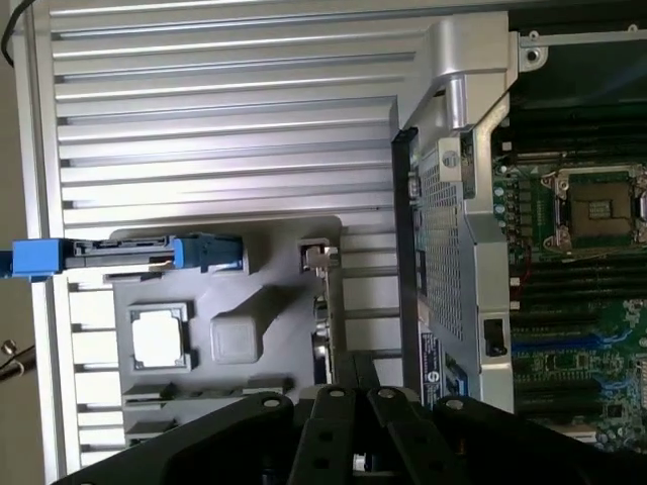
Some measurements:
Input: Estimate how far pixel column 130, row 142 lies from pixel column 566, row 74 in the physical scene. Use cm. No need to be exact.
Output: Roughly 37 cm.
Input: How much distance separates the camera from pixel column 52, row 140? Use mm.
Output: Roughly 375 mm.
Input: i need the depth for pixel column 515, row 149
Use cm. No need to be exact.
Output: Roughly 34 cm.
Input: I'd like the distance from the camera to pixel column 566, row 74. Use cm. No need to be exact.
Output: Roughly 27 cm.
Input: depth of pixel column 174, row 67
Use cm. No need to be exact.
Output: Roughly 37 cm.
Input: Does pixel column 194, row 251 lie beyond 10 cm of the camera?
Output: Yes.
